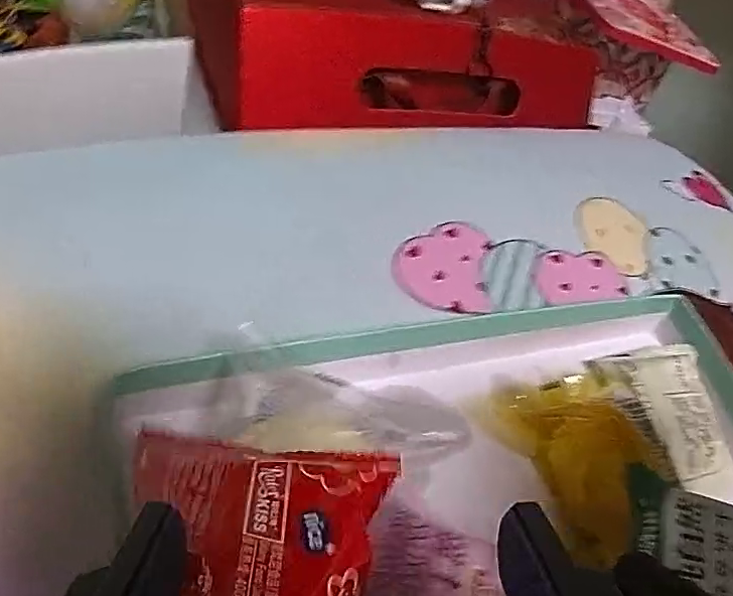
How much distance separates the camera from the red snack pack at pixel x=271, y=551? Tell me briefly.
Roughly 130 millimeters.
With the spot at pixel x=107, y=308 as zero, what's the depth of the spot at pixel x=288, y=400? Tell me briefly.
Estimated -47 millimeters.
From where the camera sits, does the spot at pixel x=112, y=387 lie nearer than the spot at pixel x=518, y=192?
Yes.
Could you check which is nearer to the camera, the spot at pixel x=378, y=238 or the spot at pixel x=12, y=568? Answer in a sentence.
The spot at pixel x=12, y=568 is nearer.
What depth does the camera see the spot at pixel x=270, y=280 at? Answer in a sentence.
The camera is 289 millimeters from the spot at pixel x=270, y=280.
